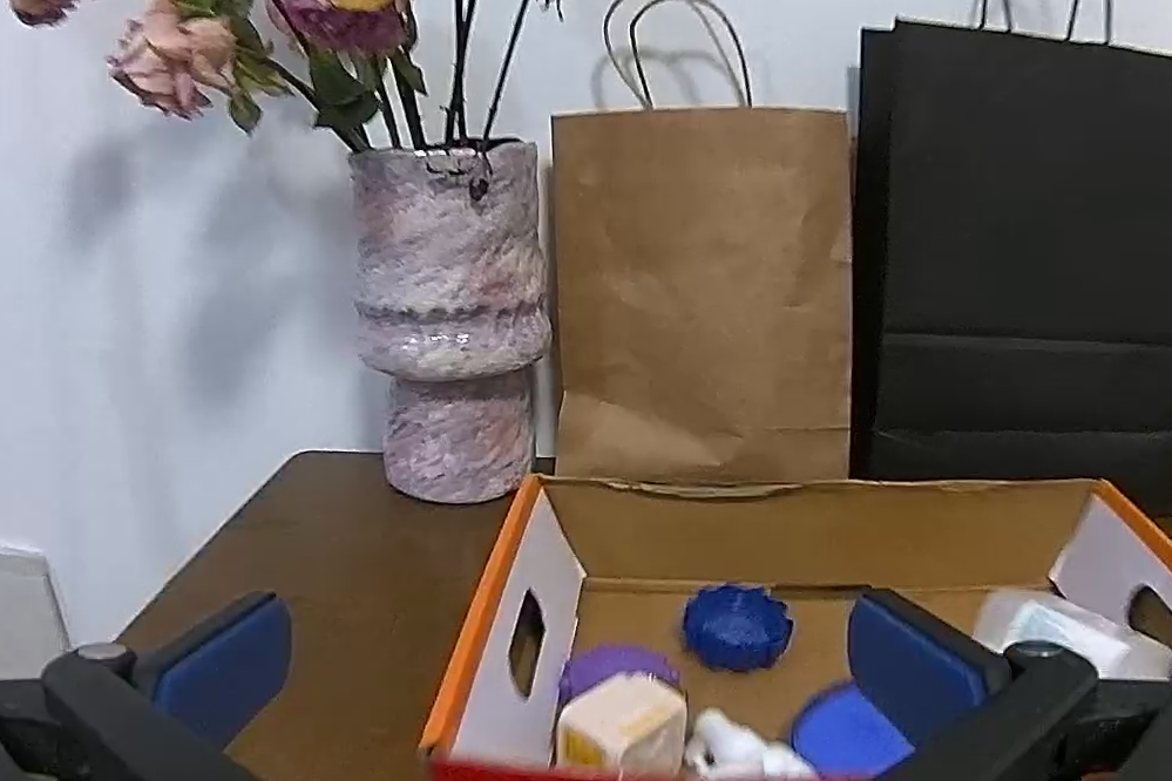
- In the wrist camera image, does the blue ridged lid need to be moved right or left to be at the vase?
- left
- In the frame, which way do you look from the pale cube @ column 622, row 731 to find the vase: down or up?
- up
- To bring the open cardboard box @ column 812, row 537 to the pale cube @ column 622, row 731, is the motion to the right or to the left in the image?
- left
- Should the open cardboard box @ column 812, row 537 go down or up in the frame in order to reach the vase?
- up
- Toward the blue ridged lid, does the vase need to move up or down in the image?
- down
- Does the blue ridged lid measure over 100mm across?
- no
